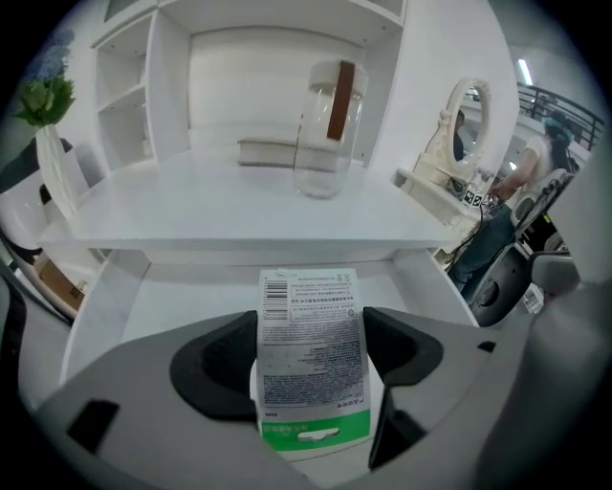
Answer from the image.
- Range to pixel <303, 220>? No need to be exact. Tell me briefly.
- Roughly 0.15 m.
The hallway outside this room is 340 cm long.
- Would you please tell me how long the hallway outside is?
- The hallway outside is 340 cm long.
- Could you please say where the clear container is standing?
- On the white desk
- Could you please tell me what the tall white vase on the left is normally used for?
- Holding flowers
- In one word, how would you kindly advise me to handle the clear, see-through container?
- Gently
